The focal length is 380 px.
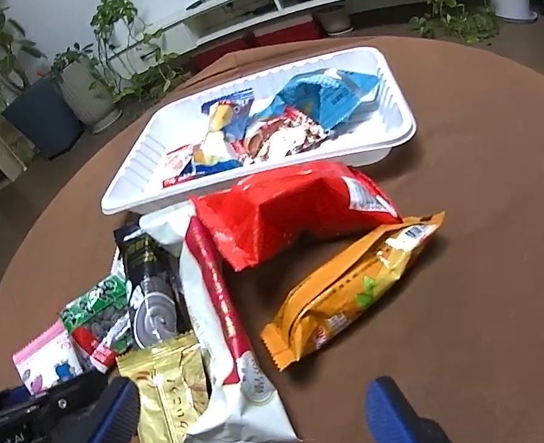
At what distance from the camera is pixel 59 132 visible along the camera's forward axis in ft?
6.96

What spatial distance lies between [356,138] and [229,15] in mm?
2008

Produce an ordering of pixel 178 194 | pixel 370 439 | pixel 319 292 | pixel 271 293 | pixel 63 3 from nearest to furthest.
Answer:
pixel 370 439 < pixel 319 292 < pixel 271 293 < pixel 178 194 < pixel 63 3

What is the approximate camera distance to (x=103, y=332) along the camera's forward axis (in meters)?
0.20

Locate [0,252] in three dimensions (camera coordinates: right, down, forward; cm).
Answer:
(-153.4, 11.4, 170.5)

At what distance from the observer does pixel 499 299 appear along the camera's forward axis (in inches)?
6.24

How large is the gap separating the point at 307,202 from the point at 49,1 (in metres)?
2.50

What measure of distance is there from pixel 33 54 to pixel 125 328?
245.0cm

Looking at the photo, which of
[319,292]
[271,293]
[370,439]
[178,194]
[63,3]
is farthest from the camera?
[63,3]

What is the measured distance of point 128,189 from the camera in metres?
0.35

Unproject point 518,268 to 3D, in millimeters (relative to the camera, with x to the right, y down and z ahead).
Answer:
(131, 19, 165)

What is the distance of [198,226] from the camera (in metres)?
0.19

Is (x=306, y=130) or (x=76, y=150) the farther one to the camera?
(x=76, y=150)

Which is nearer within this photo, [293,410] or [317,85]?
[293,410]

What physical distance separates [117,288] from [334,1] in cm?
195.6

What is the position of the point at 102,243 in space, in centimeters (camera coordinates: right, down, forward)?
(-16.4, 1.7, 33.6)

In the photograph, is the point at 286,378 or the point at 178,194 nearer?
the point at 286,378

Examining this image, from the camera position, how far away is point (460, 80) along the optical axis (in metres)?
0.31

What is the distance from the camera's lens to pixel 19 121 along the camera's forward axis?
200.3cm

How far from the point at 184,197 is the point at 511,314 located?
0.790ft

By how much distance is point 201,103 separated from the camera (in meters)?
0.43

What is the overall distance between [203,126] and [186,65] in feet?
5.98

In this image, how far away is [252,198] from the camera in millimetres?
192
